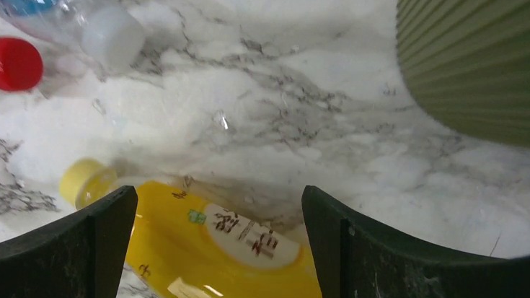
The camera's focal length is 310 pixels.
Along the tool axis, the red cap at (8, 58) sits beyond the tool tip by 7.3 centimeters.
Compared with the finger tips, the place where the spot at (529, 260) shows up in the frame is lower.
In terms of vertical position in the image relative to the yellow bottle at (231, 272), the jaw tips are further up.
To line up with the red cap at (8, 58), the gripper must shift left.
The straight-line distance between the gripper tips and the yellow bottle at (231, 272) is 3.7 centimeters.
